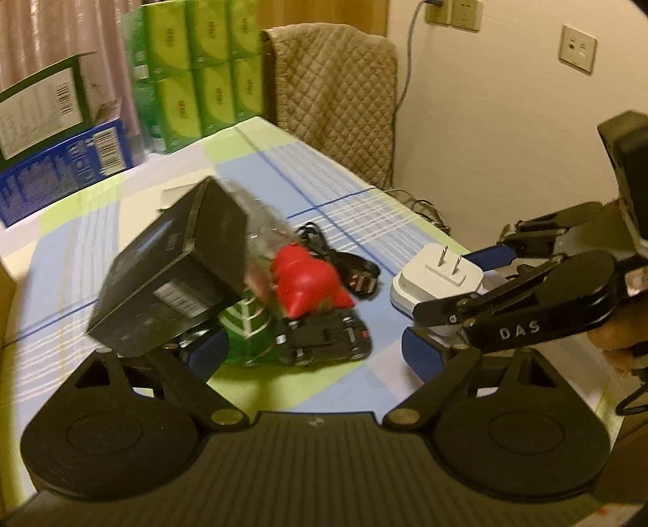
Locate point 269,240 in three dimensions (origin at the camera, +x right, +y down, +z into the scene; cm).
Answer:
(-3.8, -1.3, 24.2)

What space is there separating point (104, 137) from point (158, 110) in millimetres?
96

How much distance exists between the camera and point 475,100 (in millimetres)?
608

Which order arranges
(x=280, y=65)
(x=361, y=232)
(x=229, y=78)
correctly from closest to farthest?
(x=361, y=232) → (x=229, y=78) → (x=280, y=65)

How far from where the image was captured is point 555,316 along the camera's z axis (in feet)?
0.337

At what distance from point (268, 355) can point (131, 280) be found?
9.7cm

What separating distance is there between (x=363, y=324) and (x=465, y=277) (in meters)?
0.083

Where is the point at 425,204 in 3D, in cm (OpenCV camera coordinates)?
(33.9, -16.2, 89.2)

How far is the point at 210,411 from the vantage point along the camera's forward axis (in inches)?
2.41

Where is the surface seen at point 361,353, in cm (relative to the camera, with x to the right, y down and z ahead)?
(3.0, 6.5, 19.4)

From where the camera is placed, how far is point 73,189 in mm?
362

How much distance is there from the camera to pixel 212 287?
0.485ft

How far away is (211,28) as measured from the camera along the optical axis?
380mm

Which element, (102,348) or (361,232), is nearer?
(102,348)

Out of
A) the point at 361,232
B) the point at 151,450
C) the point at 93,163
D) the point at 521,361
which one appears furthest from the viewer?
the point at 93,163

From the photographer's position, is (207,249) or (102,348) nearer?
(207,249)

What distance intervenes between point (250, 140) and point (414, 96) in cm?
55.5

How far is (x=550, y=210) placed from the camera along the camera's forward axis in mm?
556

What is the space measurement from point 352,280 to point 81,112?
447 mm

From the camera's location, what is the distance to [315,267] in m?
0.211

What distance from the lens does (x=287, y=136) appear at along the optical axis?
1.586 feet

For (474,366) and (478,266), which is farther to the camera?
(478,266)

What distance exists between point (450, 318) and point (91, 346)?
0.903 feet
